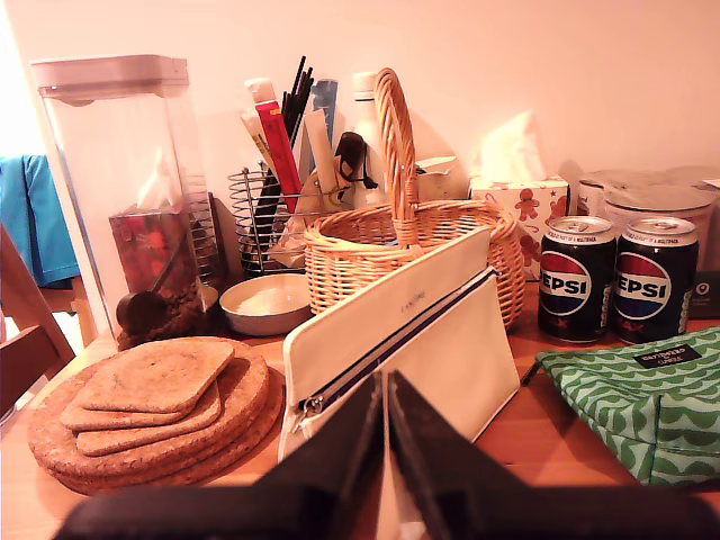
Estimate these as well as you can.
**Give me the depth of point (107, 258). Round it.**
52cm.

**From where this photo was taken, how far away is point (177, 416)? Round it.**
35cm.

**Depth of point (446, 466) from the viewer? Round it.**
8cm.

